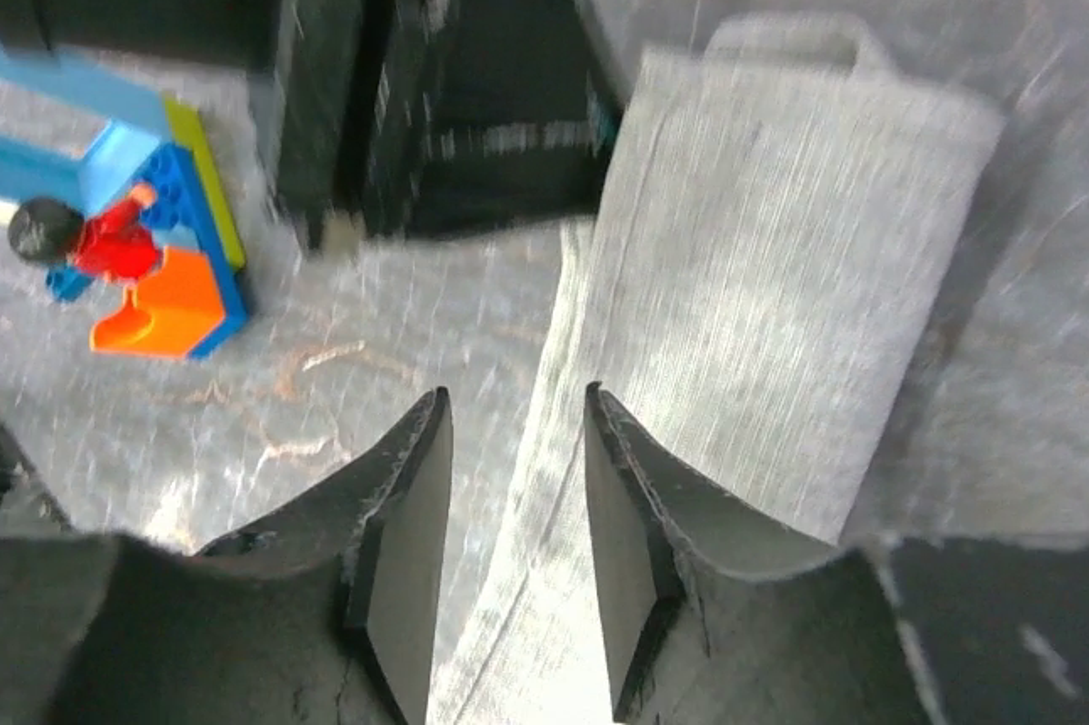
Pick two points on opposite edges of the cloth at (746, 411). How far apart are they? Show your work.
Physical size ≈ 8.7 cm
Edge pixels: (550, 334), (868, 460)
Apparent size = √((868 - 550)² + (460 - 334)²) = 342 px
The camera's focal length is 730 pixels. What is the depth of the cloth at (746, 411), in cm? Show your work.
Depth = focal length × physical size / apparent size = 730 × 8.7 / 342 = 18.6 cm
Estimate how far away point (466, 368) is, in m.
0.256
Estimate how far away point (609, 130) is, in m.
0.169
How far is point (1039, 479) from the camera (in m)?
0.170
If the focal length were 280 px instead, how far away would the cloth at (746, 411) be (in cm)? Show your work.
Depth = focal length × physical size / apparent size = 280 × 8.7 / 342 = 7.1 cm
